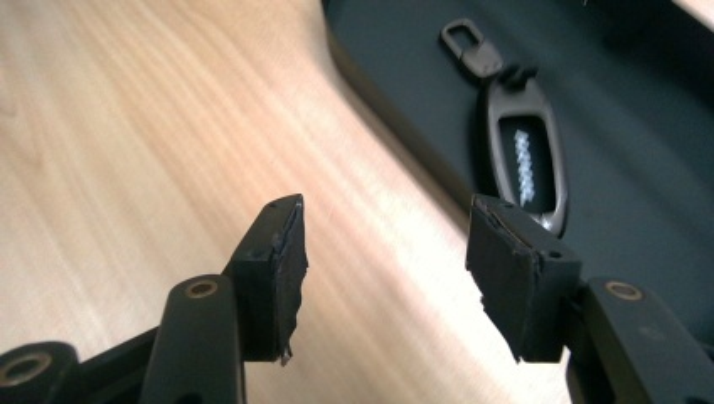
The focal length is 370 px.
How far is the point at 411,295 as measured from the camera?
18.1 cm

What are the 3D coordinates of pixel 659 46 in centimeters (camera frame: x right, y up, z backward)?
(17.3, 8.9, -20.8)

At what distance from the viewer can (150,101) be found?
21.4cm

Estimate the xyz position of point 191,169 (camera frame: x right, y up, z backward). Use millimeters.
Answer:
(-91, 18, -201)

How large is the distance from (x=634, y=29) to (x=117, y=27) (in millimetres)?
308

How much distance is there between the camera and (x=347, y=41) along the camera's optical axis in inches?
8.79

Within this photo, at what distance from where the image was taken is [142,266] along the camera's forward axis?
0.187m

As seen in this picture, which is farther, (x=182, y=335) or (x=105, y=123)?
(x=105, y=123)

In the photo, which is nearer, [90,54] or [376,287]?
[376,287]

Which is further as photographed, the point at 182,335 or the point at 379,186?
the point at 379,186

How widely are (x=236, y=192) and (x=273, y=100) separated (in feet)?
0.194

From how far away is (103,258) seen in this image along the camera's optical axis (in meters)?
0.188

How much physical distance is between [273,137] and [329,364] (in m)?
0.123

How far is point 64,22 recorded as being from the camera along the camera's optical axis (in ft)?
0.761

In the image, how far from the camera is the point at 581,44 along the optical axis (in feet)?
0.718

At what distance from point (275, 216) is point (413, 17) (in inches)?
7.50

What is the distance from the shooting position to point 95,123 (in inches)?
8.30
